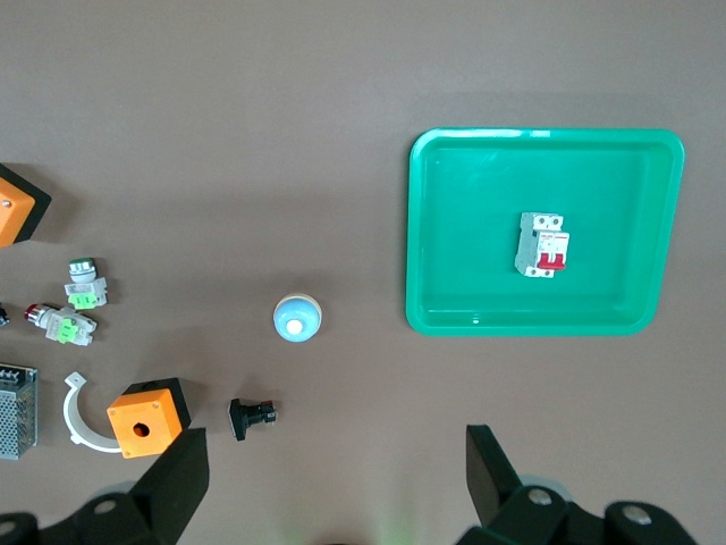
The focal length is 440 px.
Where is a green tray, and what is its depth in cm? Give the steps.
Pixel: (610, 181)
Opposite edges: (408, 232), (669, 232)
Apparent size = 669 - 408 = 261 px
Physical size: about 33.0 cm
Depth = focal length * physical size / apparent size = 440 * 33.0 / 261 = 55.6 cm
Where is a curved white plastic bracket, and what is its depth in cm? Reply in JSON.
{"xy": [82, 434], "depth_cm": 63.2}
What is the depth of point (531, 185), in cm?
56.1
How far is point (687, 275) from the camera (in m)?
0.60
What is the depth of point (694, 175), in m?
0.56
